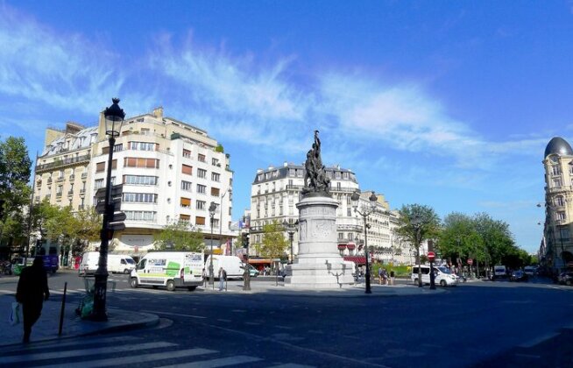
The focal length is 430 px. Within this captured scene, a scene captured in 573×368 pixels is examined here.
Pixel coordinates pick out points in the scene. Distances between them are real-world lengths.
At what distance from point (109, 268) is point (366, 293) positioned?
115 feet

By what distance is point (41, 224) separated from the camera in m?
58.3

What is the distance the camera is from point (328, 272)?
96.5 feet

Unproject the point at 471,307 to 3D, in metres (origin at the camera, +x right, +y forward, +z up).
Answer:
(7.67, 17.66, -5.10)

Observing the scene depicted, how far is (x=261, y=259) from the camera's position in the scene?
78.7 meters

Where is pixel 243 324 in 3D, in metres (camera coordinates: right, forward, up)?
(-1.19, 11.71, -3.86)

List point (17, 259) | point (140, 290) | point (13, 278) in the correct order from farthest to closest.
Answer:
point (17, 259), point (13, 278), point (140, 290)

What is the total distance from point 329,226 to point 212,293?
963 centimetres

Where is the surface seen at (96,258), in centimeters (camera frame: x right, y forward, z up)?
(-2038, 4581, -795)

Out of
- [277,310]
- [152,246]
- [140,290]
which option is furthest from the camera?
[152,246]

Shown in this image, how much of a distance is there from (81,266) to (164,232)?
44.6 feet

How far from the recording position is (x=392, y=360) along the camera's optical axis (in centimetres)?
720

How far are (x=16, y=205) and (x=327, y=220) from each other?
1455 inches

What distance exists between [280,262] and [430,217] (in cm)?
2904

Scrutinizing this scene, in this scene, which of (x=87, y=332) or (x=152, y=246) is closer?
(x=87, y=332)

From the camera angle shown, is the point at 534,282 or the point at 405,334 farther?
the point at 534,282

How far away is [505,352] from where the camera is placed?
7984 millimetres

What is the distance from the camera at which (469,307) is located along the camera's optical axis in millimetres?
17656

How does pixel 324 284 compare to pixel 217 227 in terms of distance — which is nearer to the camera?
pixel 324 284

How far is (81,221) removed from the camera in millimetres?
59219

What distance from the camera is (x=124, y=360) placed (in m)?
7.07

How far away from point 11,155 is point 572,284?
202 ft

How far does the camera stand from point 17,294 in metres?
9.20
